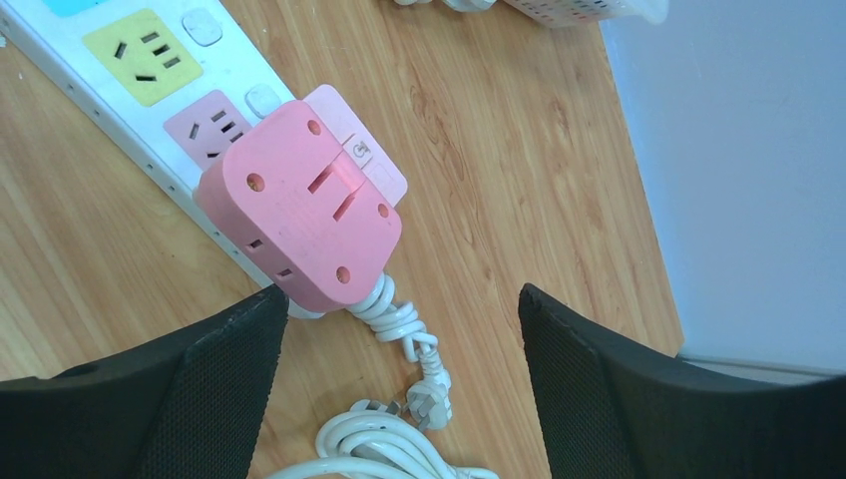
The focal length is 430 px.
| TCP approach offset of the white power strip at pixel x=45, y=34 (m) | 0.084 |
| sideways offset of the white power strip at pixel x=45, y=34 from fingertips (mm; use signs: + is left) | 139 |
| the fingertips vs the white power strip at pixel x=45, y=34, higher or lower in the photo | lower |
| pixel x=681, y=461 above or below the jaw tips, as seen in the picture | below |
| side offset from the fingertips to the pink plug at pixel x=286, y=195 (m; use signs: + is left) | 0.036 |
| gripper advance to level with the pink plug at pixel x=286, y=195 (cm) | 1.6 |
